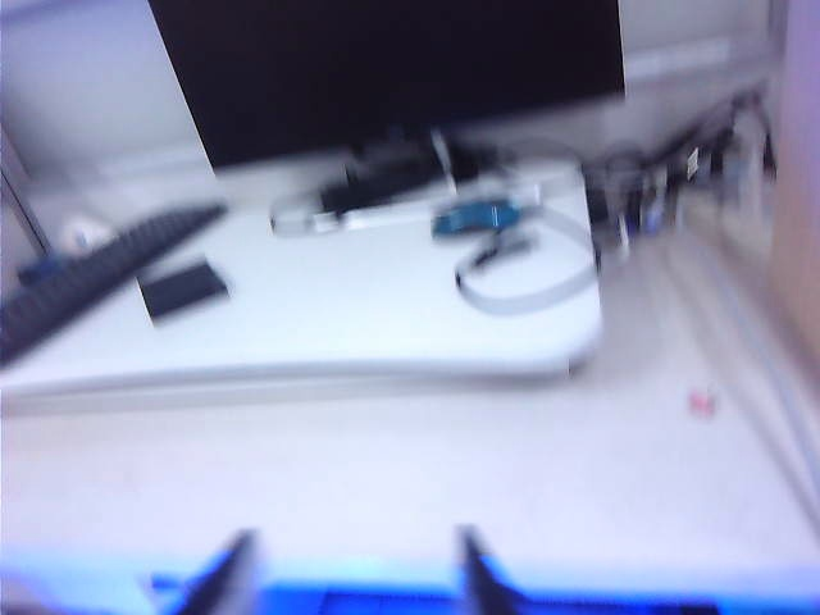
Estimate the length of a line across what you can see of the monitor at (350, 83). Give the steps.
Actual size ≈ 54.5 cm
Opposite edges: (180, 83), (623, 83)
Size in pixels = 623 - 180 = 443 px
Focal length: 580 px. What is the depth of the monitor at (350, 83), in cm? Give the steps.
Distance from the camera = focal length * actual size / size in pixels = 580 * 54.5 / 443 = 71.4 cm
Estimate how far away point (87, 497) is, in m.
0.467
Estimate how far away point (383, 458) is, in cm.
42.8
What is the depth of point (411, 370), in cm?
46.1
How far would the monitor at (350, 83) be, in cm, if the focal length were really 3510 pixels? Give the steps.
Distance from the camera = focal length * actual size / size in pixels = 3510 * 54.5 / 443 = 431.8 cm
